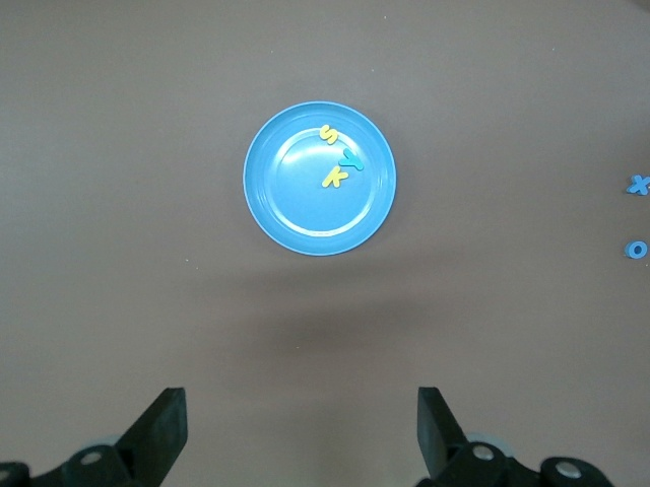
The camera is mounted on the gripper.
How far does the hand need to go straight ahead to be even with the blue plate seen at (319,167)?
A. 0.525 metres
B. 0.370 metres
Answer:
B
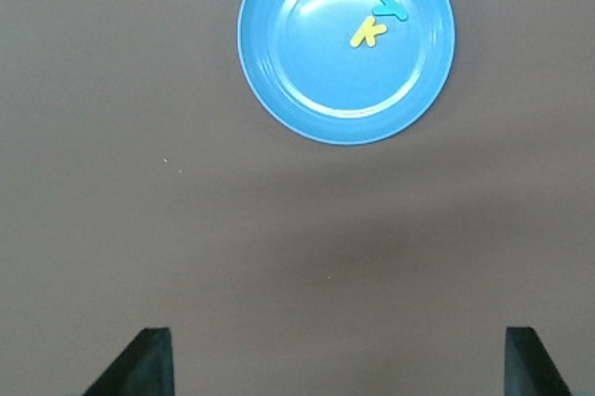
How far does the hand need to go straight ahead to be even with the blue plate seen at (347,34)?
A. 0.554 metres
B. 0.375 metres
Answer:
B
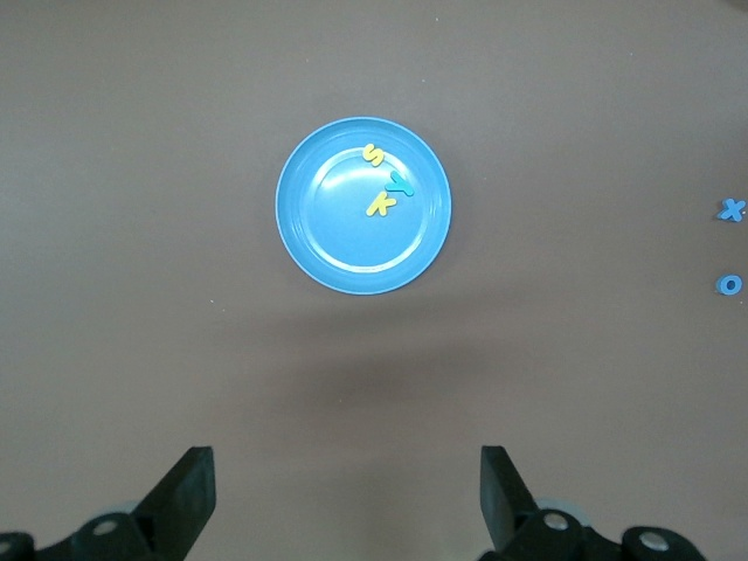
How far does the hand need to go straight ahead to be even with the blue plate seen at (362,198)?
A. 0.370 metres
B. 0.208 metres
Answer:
A
